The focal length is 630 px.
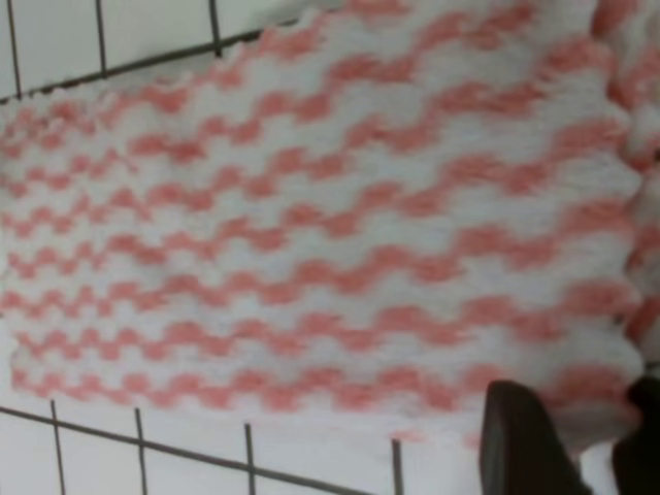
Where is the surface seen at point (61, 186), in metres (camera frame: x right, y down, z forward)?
(-0.085, -0.026, 0.210)

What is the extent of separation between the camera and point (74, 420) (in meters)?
0.226

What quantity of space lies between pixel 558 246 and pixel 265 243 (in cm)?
7.3

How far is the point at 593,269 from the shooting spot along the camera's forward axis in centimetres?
12.2

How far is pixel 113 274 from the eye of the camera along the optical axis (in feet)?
0.647

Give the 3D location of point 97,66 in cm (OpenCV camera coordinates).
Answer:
(-6.9, -6.2, 19.8)

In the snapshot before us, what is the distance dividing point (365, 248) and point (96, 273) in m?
0.099

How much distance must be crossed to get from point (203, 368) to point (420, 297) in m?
0.071

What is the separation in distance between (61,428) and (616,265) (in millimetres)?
196

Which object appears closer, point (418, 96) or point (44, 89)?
point (418, 96)

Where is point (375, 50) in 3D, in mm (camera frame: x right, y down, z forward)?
(13, -48, 140)

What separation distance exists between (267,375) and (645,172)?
10.1 centimetres

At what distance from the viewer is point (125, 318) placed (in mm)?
196

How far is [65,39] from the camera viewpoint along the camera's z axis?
0.672ft

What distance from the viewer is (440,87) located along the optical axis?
0.133 meters

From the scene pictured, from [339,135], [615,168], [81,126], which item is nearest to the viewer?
[615,168]

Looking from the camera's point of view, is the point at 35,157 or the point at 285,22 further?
the point at 35,157

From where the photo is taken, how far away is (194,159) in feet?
0.570

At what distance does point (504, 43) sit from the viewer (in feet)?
0.410

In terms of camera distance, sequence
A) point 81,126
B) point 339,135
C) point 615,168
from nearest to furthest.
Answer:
point 615,168
point 339,135
point 81,126

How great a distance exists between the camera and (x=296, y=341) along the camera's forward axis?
0.162m

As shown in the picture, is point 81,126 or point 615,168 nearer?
point 615,168

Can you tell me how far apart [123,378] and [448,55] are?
0.137 meters
